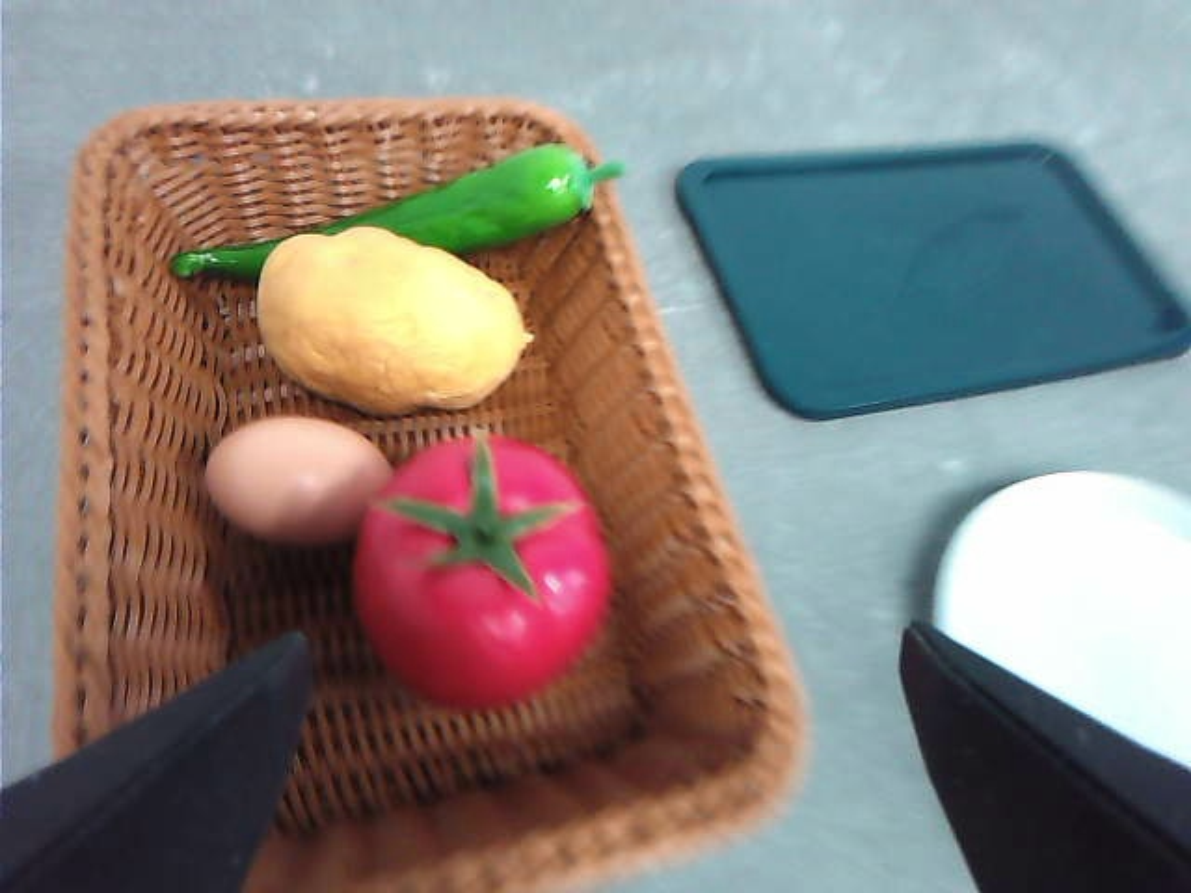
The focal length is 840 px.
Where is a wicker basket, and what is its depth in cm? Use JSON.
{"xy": [691, 542], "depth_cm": 28.1}
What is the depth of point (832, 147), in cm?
49.1
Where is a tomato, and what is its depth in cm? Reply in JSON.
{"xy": [481, 575], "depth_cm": 23.5}
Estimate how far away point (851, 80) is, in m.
0.529
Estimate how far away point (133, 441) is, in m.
0.267
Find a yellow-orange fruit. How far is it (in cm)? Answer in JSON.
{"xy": [386, 317], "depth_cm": 28.8}
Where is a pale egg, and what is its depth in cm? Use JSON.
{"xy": [294, 477], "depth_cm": 27.4}
